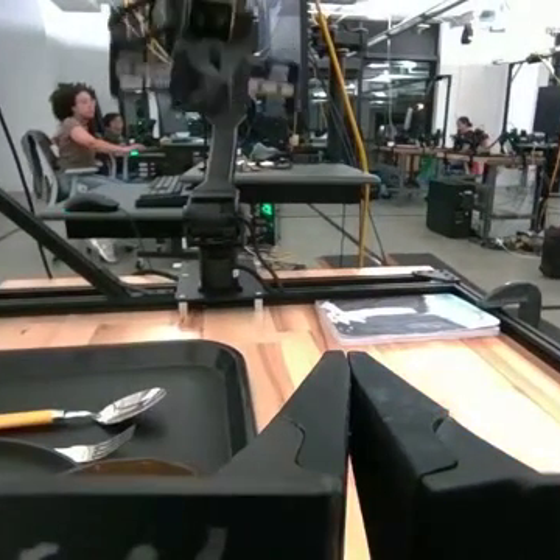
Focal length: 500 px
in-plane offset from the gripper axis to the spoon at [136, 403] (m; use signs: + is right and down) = [-0.163, 0.210]
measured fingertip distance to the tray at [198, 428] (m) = 0.369
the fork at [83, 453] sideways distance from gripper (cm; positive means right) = -18.8
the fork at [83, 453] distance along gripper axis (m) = 0.234
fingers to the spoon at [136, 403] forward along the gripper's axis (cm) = 29.6
